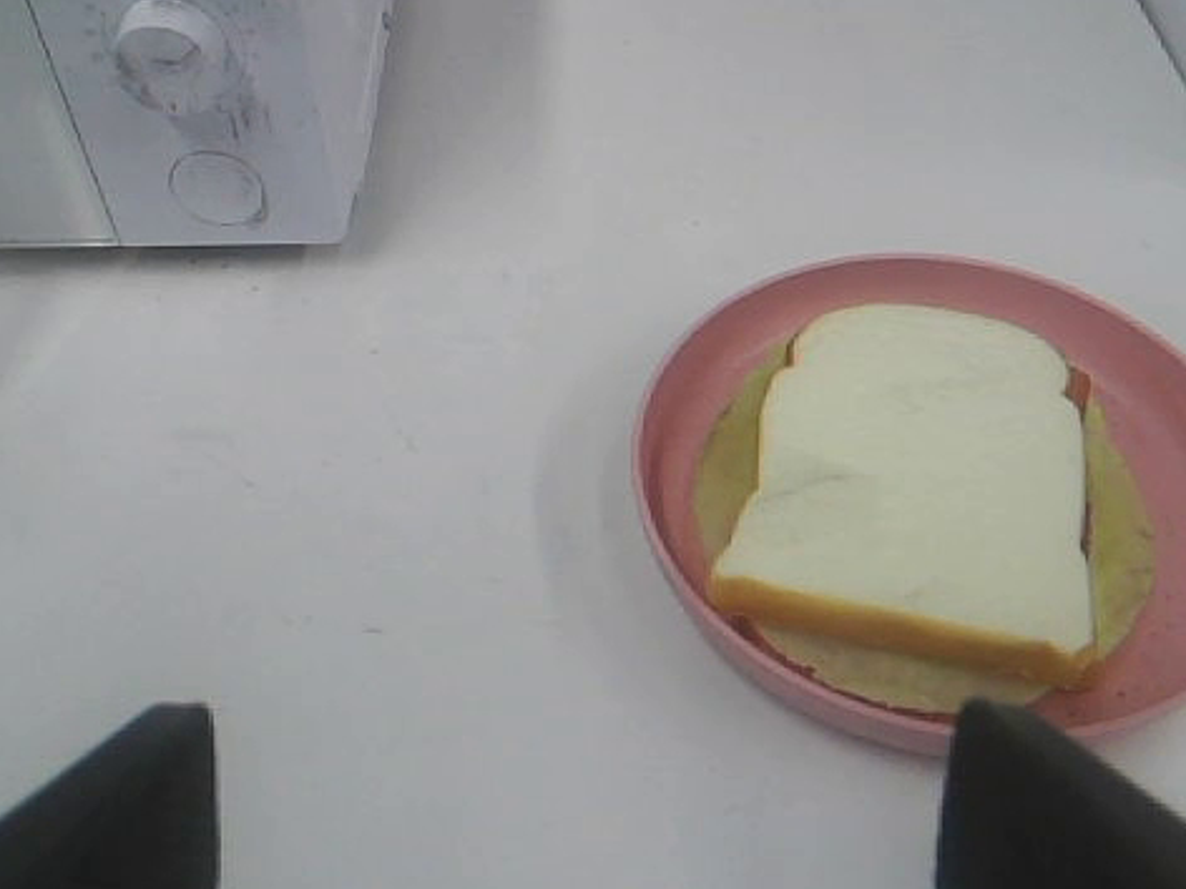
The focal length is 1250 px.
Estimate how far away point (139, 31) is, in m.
0.425
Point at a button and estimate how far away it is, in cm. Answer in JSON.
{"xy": [217, 187], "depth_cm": 49.4}
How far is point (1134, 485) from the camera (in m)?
0.431
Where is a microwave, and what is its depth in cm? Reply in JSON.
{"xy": [6, 76], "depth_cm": 45.7}
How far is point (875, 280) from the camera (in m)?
0.483
